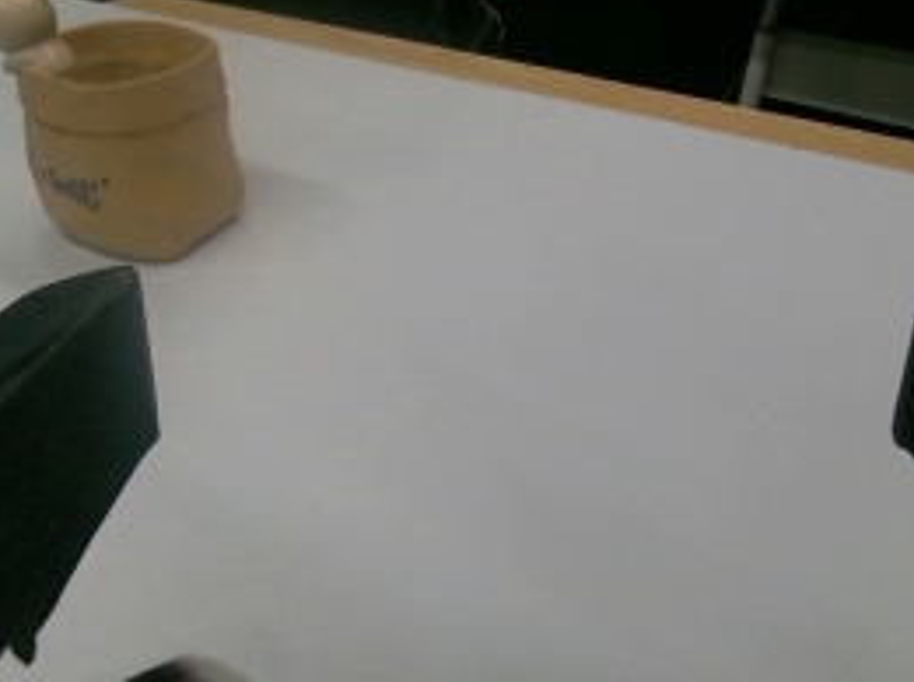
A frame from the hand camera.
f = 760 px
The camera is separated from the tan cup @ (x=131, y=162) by 28.0 cm.
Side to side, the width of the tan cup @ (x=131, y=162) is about 7.7 cm.
